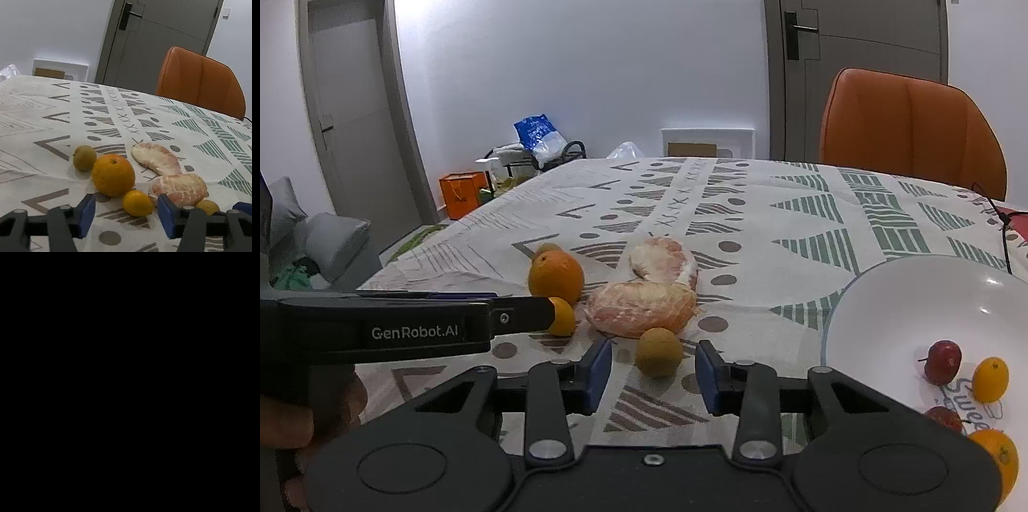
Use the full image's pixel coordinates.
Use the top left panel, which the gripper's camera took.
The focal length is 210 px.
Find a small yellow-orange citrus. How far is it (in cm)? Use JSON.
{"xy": [138, 202], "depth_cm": 17.5}
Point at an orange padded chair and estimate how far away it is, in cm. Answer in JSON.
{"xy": [200, 81], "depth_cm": 82.1}
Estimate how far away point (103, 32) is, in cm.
142.6
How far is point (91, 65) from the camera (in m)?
1.552
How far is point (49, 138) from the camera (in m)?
0.241
